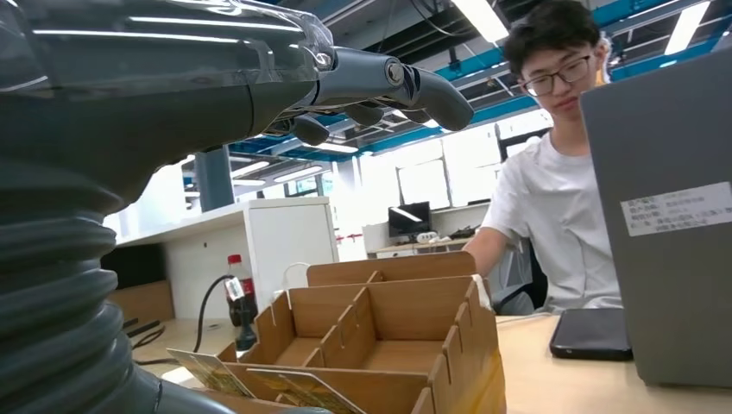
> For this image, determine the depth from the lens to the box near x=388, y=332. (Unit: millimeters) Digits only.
339
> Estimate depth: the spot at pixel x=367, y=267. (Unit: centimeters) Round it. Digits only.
37
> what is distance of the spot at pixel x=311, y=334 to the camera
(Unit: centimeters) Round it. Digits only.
38
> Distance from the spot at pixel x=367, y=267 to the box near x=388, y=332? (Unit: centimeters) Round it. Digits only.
7
